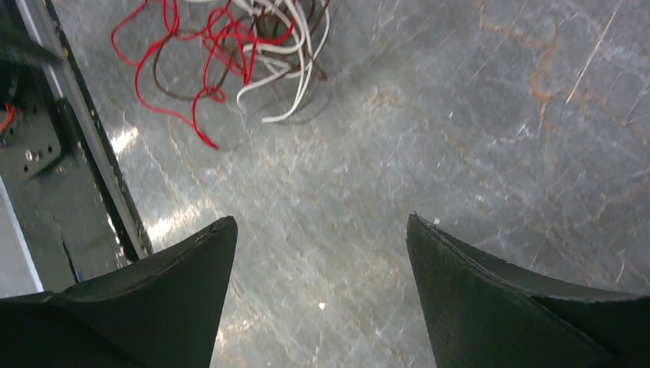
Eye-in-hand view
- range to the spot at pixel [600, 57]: 16.6 cm
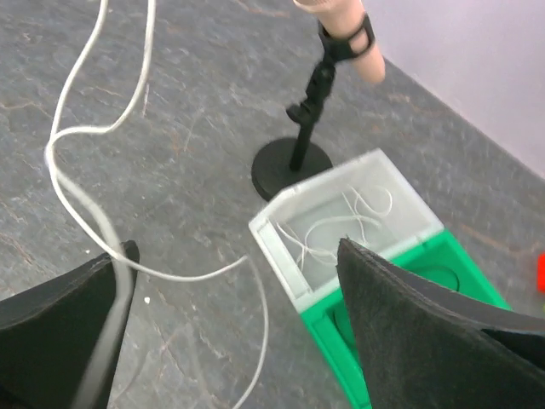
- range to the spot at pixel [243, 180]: 50.9 cm
